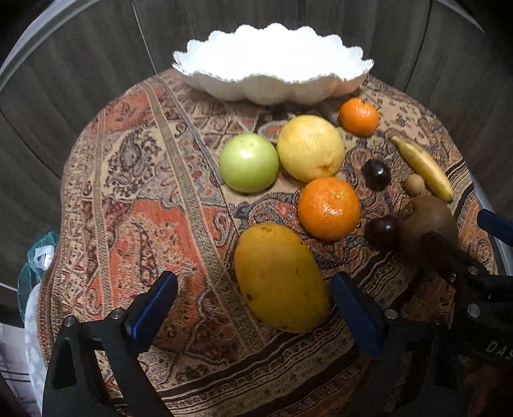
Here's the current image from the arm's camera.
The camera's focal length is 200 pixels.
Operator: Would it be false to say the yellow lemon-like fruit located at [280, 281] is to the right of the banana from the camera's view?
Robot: yes
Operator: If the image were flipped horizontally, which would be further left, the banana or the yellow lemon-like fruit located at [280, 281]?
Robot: the banana
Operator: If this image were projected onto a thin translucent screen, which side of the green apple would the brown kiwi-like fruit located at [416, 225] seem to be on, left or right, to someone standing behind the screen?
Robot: left
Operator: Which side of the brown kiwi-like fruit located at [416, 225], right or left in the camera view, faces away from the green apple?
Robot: right
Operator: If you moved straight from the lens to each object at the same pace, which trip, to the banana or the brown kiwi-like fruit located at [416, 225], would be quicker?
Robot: the brown kiwi-like fruit
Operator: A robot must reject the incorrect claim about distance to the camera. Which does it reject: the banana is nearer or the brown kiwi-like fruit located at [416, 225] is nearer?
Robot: the banana is nearer
